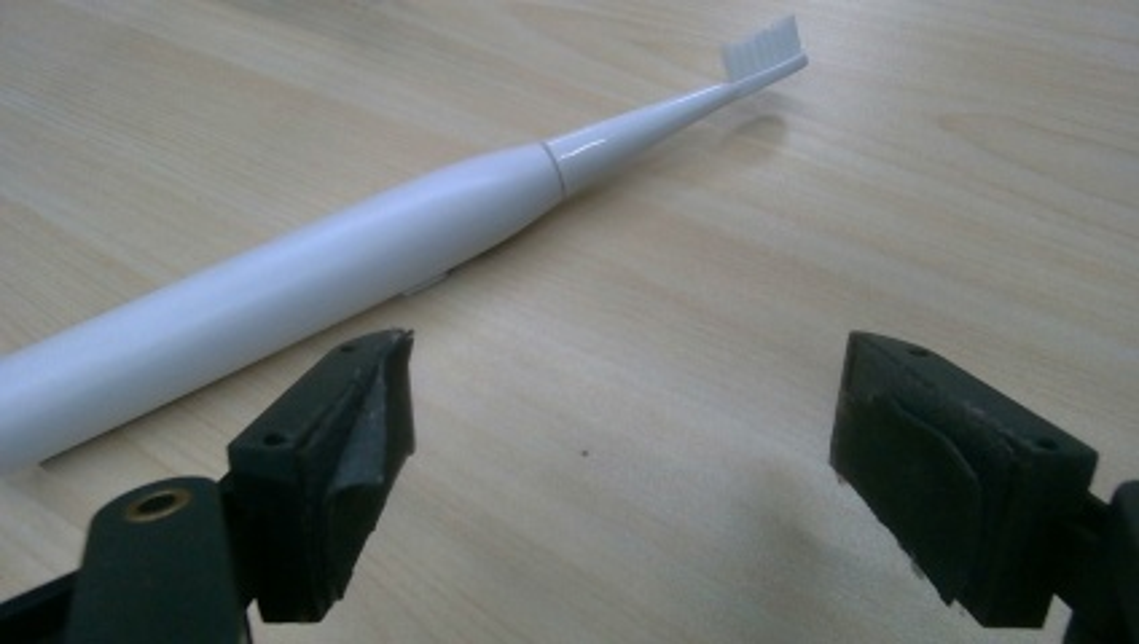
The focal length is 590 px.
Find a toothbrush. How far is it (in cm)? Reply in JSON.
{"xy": [127, 360], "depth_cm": 13.5}
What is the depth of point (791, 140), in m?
0.170
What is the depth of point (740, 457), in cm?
13.1
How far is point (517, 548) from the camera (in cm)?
12.7
